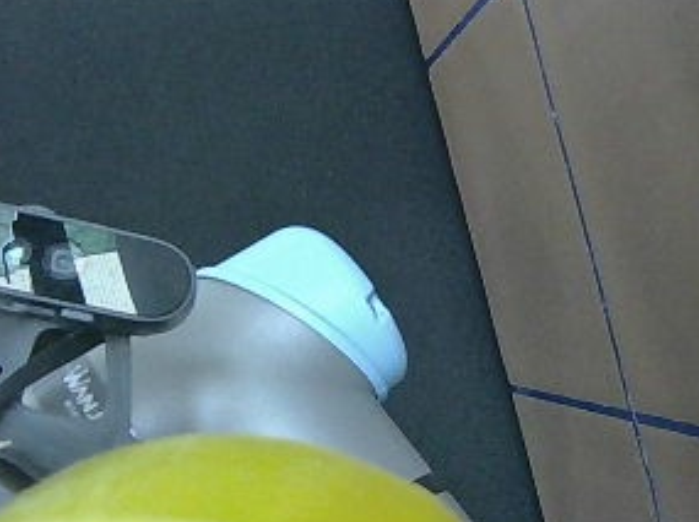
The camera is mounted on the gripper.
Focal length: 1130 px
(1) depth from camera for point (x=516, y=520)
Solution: Estimated at 137cm.
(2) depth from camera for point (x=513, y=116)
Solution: Estimated at 109cm.
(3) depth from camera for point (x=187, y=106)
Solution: Estimated at 136cm.
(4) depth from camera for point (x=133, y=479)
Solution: Estimated at 12cm.
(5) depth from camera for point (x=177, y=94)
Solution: Estimated at 135cm.
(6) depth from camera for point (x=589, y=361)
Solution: Estimated at 104cm.
